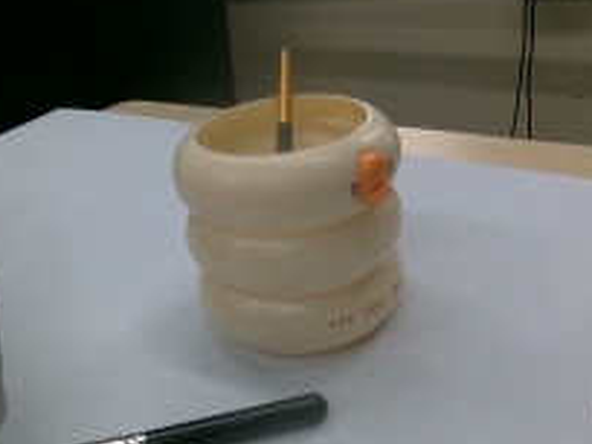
[INFO] distance from camera to the spot at pixel column 430, row 291: 13.1 inches
[INFO] distance from camera to the cup at column 291, row 222: 10.1 inches
[INFO] distance from camera to the spot at pixel column 10, row 175: 21.6 inches
[INFO] distance from camera to the spot at pixel column 526, row 1: 57.2 inches
[INFO] distance from camera to the spot at pixel column 262, row 372: 11.4 inches
[INFO] distance from camera to the spot at pixel column 372, row 42: 65.8 inches
